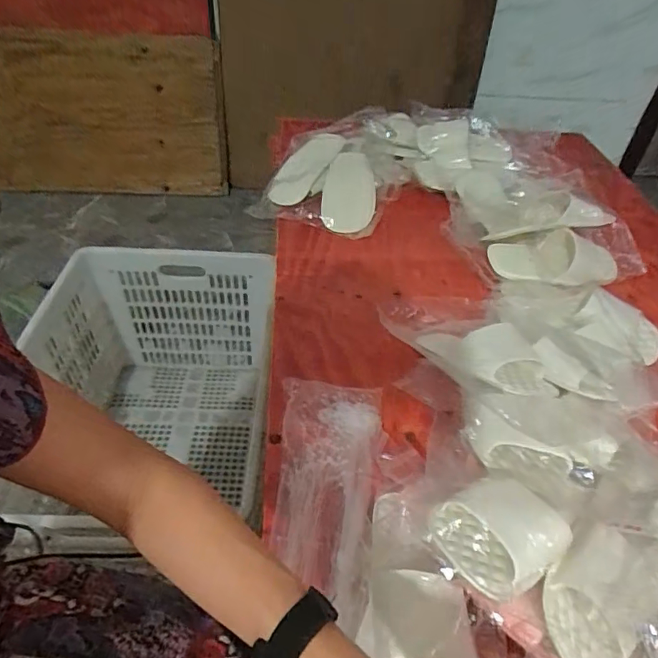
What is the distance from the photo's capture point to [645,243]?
1.068m

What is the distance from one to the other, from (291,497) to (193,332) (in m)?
0.834

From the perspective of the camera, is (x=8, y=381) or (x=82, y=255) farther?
(x=82, y=255)

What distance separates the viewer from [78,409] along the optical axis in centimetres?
32.0

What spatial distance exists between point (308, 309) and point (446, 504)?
46.0cm

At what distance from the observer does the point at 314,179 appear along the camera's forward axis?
1.092m

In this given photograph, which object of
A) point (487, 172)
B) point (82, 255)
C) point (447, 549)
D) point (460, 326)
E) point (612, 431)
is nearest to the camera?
point (447, 549)

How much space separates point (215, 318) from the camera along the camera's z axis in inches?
51.45

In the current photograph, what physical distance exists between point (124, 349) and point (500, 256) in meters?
1.002

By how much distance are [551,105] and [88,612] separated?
2.195 meters

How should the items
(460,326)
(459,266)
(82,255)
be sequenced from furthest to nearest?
1. (82,255)
2. (459,266)
3. (460,326)

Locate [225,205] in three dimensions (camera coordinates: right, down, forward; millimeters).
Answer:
(-437, -522, 2080)

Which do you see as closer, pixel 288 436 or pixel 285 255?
pixel 288 436

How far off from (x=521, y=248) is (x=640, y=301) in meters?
0.262

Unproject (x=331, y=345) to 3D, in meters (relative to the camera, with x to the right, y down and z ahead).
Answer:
(0.005, 0.027, 0.800)

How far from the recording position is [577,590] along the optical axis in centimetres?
42.2

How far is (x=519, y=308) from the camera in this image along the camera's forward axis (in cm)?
78.3

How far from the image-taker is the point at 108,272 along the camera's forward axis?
119.9 cm

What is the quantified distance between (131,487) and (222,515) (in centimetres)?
6.3

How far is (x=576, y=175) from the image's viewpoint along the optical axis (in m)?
1.013

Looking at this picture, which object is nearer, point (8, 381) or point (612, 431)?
point (8, 381)

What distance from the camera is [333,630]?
312 millimetres

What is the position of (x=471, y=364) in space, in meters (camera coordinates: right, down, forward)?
(0.182, 0.046, 0.629)
